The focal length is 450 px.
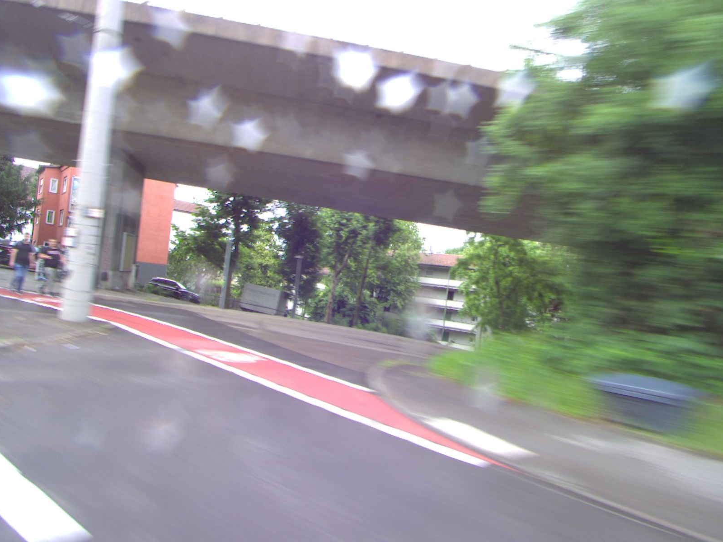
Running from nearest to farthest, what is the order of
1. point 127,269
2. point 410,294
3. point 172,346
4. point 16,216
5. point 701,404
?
point 701,404, point 172,346, point 127,269, point 16,216, point 410,294

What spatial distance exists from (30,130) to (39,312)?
45.0ft

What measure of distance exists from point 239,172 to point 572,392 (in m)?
19.9

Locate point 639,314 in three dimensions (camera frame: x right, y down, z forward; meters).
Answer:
(5.46, 0.83, 9.04)

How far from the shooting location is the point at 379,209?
92.3ft

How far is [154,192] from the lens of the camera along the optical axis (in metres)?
40.9

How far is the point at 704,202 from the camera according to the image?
24.4ft

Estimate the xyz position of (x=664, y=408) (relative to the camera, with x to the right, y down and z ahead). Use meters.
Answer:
(3.91, 1.71, 5.92)

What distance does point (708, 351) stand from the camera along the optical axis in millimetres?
7520

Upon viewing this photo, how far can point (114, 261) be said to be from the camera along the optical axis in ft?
69.8

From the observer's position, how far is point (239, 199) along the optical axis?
33.4 meters

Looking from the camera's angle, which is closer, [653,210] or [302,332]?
[653,210]

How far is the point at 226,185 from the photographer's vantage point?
2623cm

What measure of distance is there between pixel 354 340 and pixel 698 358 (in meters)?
12.8

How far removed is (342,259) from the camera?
142 feet

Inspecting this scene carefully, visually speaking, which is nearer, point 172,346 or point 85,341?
point 85,341

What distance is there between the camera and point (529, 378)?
8229 mm

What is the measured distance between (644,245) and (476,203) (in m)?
16.4

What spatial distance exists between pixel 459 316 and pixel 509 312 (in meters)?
22.4

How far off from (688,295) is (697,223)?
1342 mm

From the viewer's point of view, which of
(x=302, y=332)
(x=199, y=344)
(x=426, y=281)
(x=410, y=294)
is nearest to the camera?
(x=199, y=344)

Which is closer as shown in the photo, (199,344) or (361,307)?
(199,344)

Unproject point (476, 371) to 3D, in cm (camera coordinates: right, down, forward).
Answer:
(226, 190, 886)
